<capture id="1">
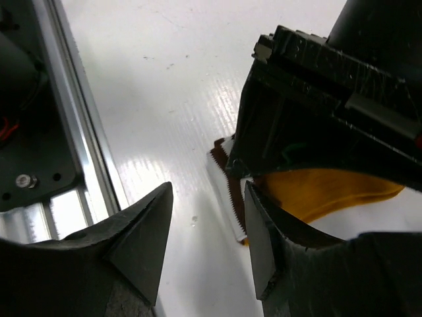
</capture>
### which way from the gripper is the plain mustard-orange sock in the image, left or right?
right

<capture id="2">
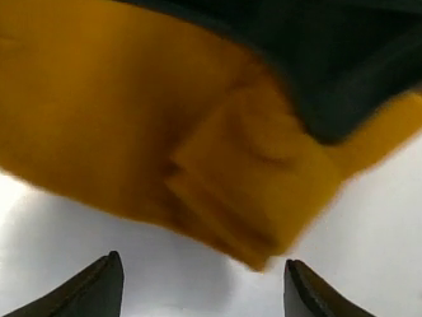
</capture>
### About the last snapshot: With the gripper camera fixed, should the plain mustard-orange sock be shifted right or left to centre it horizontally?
right

